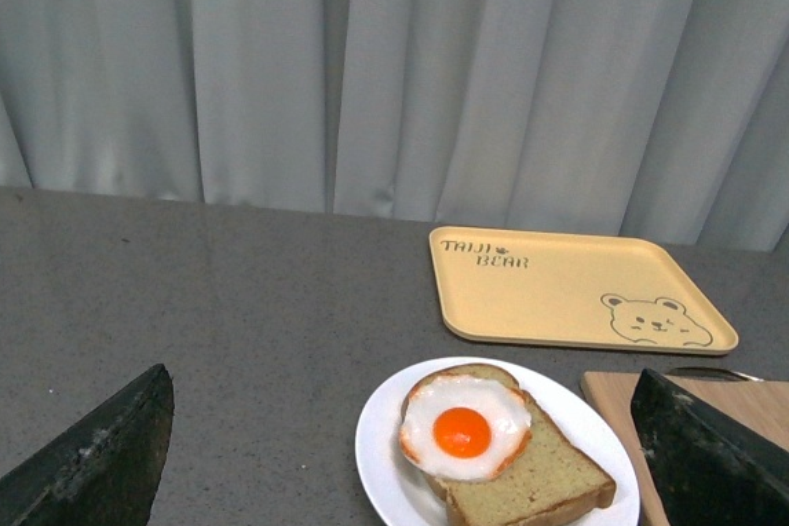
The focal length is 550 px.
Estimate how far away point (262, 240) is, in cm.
70.2
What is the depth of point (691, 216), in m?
0.730
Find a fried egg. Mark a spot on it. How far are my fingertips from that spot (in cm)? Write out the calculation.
Where the fingertips would meet: at (403, 385), depth ≈ 10.2 cm
Fried egg: at (466, 424), depth ≈ 38.1 cm
Forward = object depth - fingertip depth = 38.1 - 10.2 = 27.9 cm
Right of the fingertips ≈ 7.2 cm
Down from the fingertips ≈ 7.8 cm
Straight-line distance = √(forward² + right² + down²) = √(27.9² + 7.2² + 7.8²) = 29.9 cm
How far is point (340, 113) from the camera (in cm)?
69.6
